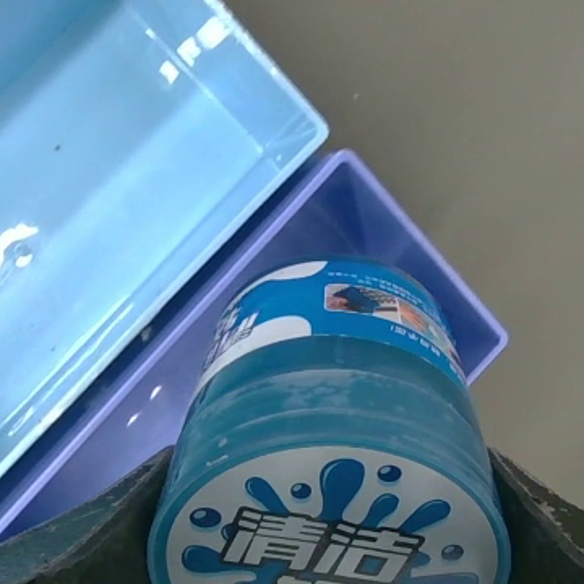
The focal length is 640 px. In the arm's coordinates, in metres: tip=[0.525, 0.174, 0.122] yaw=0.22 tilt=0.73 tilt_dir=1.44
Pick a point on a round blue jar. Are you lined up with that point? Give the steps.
Round blue jar: at (330, 542)
Going straight down, the gripper lands at: (334, 462)
Offset right in the picture: about -0.014 m
Offset up in the picture: about 0.002 m
Picture right, in the arm's axes = (cos(yaw), sin(yaw)) = (cos(0.22), sin(0.22)) = (0.976, 0.218)
Picture up, in the arm's axes = (-sin(yaw), cos(yaw)) = (-0.218, 0.976)
Move = offset right * picture right + offset up * picture up = -0.014 * (0.976, 0.218) + 0.002 * (-0.218, 0.976) = (-0.014, -0.001) m
Goal = tip + move = (0.525, 0.174) + (-0.014, -0.001) = (0.511, 0.173) m
Distance to move = sqrt((-0.014)^2 + (-0.001)^2) = 0.014 m
Lined up (within 0.02 m)? 0.014 < 0.02, so yes
